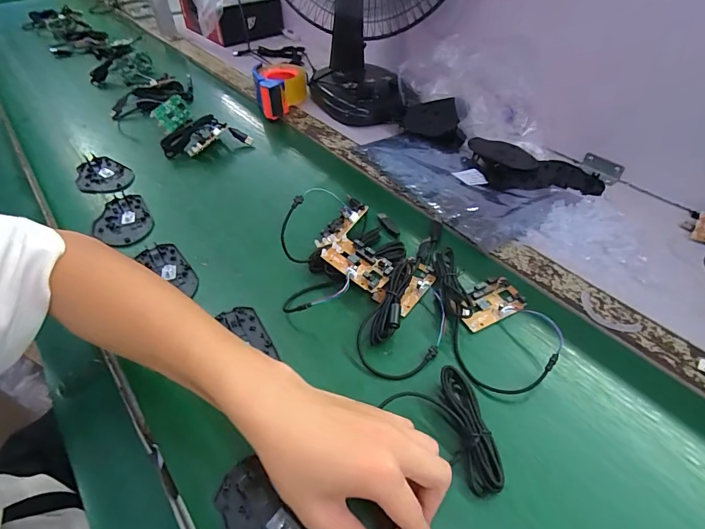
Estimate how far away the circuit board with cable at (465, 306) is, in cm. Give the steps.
Edges: (432, 265), (560, 353)
Real span ≈ 16.3 cm
Apparent span = √((560 - 432)² + (353 - 265)²) = 155 px
Focal length ≈ 390 px
Distance = focal length · real span / apparent span = 390 · 16.3 / 155 = 41.0 cm
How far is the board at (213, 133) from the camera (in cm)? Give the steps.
Edges: (164, 154), (251, 137)
Real span ≈ 15.0 cm
Apparent span = √((251 - 164)² + (154 - 137)²) = 89 px
Distance = focal length · real span / apparent span = 390 · 15.0 / 89 = 65.7 cm
